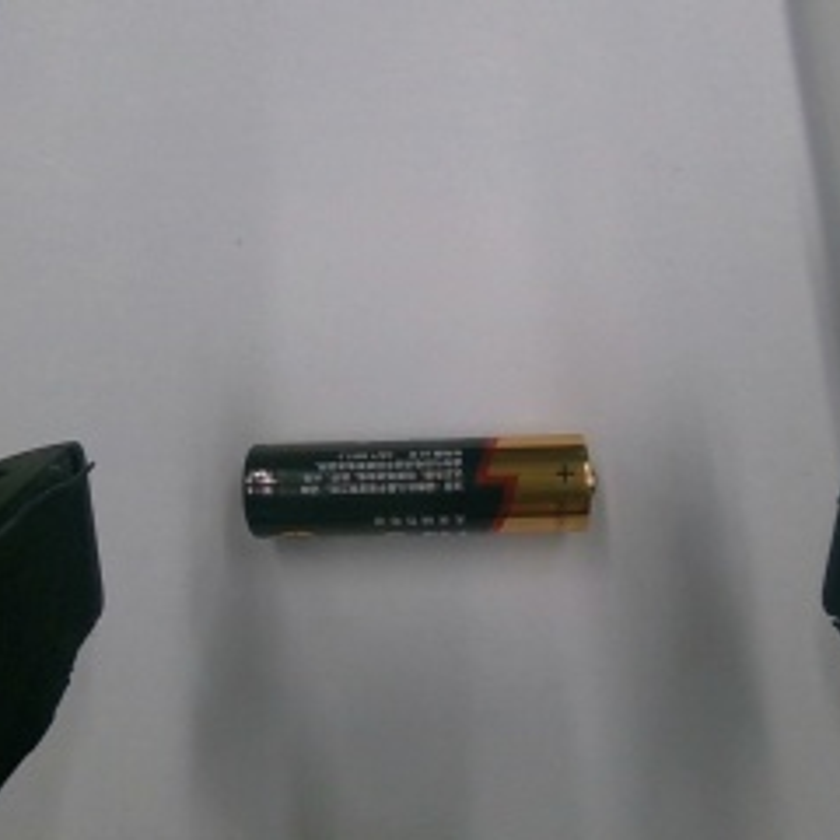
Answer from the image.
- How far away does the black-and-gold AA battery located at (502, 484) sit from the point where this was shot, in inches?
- Looks like 4.2 in.
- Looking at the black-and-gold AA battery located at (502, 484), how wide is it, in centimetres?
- My estimate is 1.3 cm.
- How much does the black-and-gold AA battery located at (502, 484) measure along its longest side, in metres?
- About 0.049 m.
